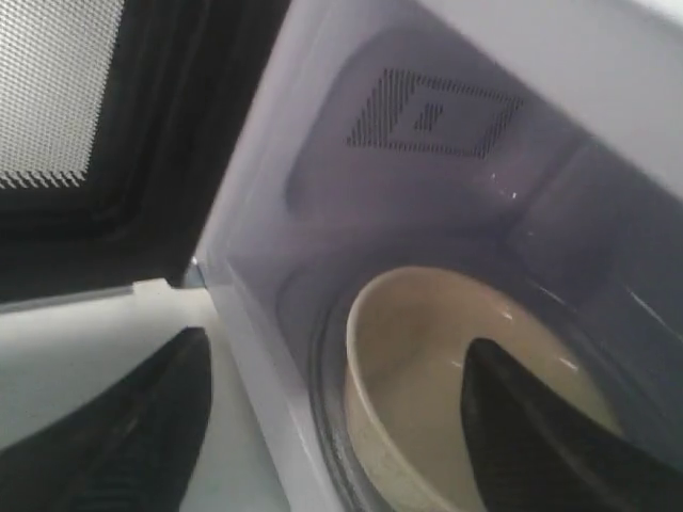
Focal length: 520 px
Has the spot at 218,96 got more than 0.3 meters of space between it and the camera?
no
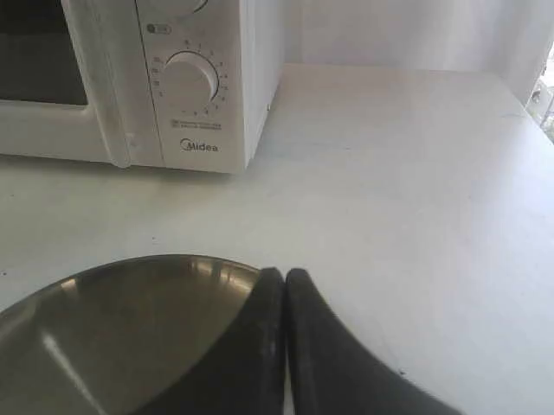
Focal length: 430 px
Has the spot at 331,68 got more than 2 meters of space between it and the camera?
no
